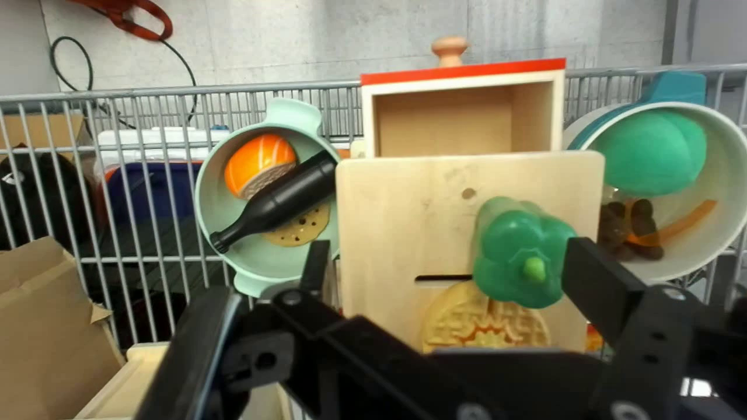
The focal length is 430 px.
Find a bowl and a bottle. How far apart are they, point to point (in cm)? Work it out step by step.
Bowl: at (217, 186), depth ≈ 33.0 cm
Bottle: at (281, 195), depth ≈ 31.4 cm
Difference across the image ≈ 5.3 cm
Depth difference = 33.0 − 31.4 = 1.6 cm
Total distance = √(difference across the image² + depth difference²) = √(5.3² + 1.6²) = 5.5 cm
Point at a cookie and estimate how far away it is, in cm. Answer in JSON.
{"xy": [301, 227], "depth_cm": 35.1}
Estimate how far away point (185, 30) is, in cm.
102.1
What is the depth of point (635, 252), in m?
0.327
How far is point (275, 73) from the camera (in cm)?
103.6
